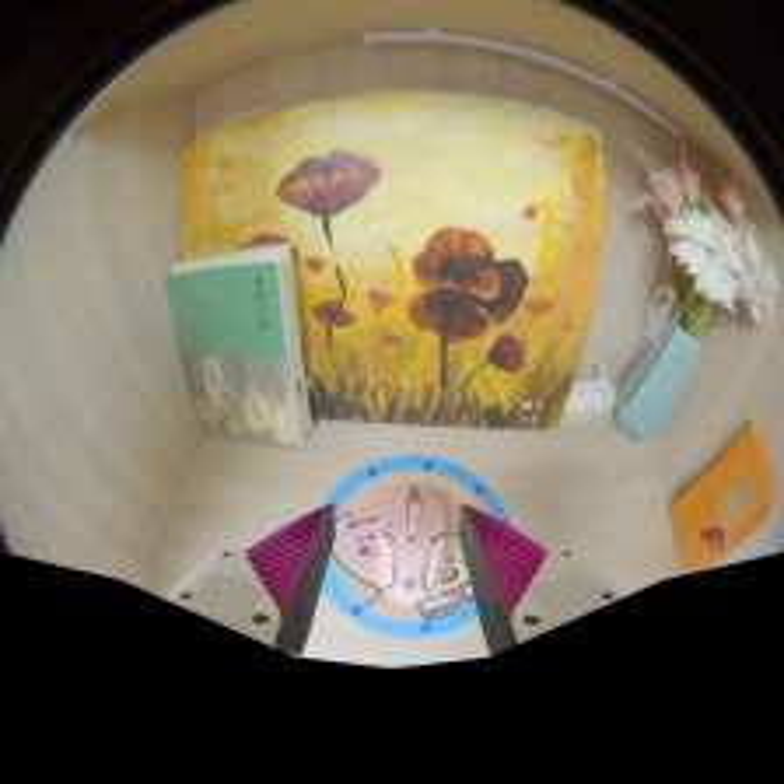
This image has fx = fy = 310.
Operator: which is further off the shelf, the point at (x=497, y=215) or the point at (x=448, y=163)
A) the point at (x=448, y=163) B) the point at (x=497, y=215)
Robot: A
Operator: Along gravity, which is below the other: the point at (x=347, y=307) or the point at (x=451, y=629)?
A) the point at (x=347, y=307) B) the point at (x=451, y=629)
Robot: B
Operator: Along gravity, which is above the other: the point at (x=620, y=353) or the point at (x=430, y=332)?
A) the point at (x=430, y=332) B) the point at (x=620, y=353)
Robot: A
